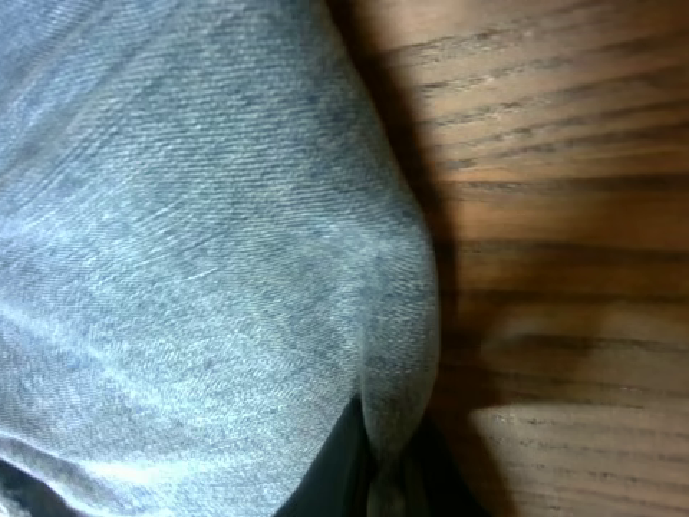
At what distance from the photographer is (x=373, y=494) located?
0.078m

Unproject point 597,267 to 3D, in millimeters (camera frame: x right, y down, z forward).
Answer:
(40, 1, 69)

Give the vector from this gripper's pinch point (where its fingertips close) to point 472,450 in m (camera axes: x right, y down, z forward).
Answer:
(0.019, 0.007, 0.003)

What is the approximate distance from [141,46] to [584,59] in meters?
0.067

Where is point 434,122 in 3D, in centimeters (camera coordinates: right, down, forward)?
(1.4, -2.1, 7.0)

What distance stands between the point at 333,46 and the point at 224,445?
0.308 feet

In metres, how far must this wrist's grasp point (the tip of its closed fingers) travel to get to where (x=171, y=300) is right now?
0.050

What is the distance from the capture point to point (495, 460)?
0.315 feet

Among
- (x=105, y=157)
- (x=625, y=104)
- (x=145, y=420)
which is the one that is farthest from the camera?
(x=145, y=420)

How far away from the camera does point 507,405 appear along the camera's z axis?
0.088 metres

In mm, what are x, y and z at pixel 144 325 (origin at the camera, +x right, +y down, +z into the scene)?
(-43, 14, 104)

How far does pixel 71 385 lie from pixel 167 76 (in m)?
0.092

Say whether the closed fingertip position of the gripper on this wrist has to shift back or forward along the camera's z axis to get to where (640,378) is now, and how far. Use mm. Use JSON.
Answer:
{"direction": "back", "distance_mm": 20}

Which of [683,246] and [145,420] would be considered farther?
[145,420]

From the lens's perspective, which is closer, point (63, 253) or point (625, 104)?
point (625, 104)

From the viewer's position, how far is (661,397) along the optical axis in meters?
0.074

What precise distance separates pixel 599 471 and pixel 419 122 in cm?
7.5

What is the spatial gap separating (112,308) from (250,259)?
1.52 inches

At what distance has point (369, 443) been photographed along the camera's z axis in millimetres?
76

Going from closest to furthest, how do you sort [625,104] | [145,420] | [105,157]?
1. [625,104]
2. [105,157]
3. [145,420]

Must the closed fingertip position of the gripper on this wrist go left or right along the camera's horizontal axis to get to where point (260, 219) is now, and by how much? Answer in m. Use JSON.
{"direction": "left", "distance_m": 0.023}

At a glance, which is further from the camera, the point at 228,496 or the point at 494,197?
the point at 228,496

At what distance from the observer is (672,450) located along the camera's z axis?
0.078 metres

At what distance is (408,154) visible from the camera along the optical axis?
74 mm

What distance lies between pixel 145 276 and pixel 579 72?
0.280ft

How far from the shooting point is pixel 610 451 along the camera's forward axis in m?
0.083

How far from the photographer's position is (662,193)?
6.1 cm
